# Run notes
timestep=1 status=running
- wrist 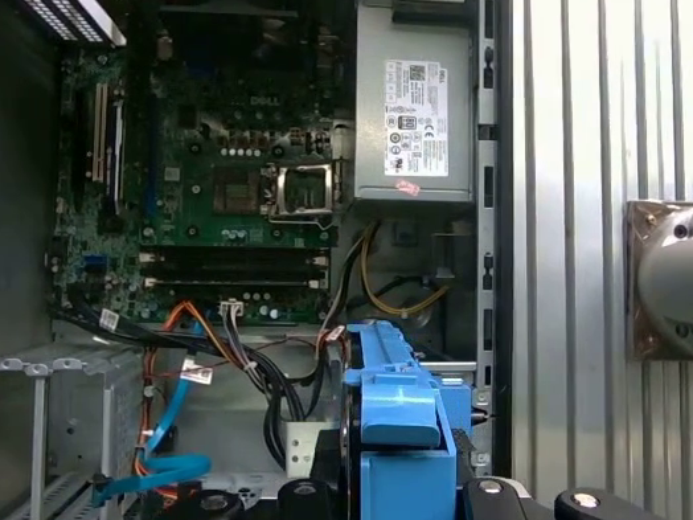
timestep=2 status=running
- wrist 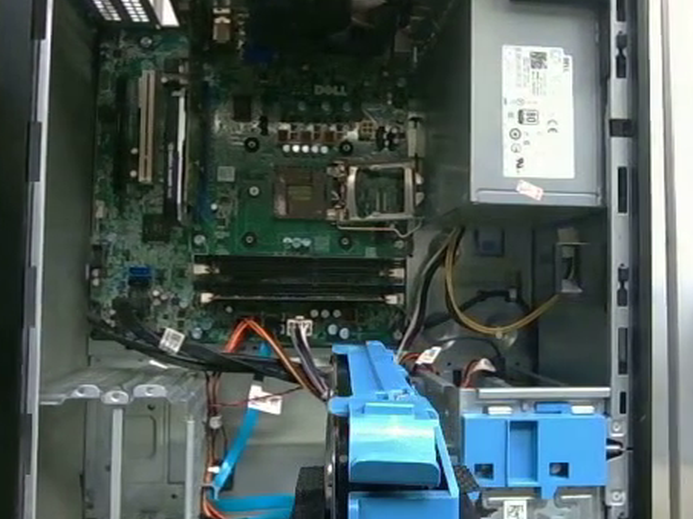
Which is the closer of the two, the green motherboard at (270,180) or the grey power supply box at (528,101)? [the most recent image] The grey power supply box
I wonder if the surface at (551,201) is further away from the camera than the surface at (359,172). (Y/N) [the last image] N
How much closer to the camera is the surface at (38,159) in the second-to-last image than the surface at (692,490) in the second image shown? 9.3 centimetres
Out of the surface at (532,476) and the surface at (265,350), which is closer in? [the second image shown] The surface at (532,476)
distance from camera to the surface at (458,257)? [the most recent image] 49.7 centimetres
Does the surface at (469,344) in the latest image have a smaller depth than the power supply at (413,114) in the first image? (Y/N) N
